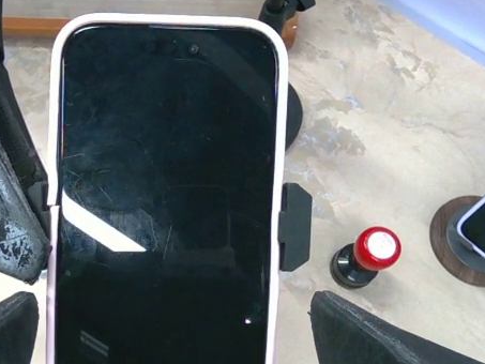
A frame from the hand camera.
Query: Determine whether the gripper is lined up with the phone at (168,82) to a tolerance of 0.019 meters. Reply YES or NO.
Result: NO
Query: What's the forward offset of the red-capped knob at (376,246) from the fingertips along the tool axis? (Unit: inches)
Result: 6.2 inches.
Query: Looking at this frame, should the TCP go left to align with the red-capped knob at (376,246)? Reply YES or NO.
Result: NO
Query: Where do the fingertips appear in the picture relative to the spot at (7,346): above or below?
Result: In the picture, the fingertips are above the spot at (7,346).
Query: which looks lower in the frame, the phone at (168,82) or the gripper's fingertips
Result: The gripper's fingertips are lower in the frame.
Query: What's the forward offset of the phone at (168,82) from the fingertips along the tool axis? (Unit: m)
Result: The phone at (168,82) is 0.051 meters ahead.
